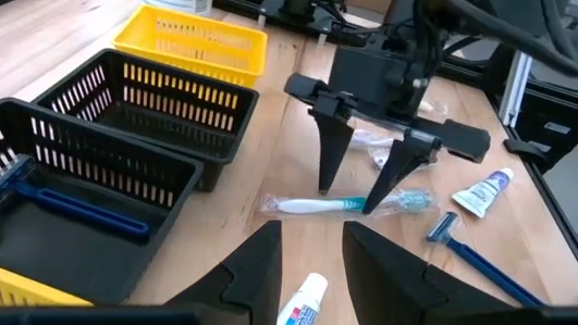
camera distance difference the surface at [221, 25] vs the surface at [66, 129] (inches):
7
more distant: the surface at [380, 83] or the surface at [489, 155]:
surface at [489, 155]
range to the surface at [25, 85] (inches):
14
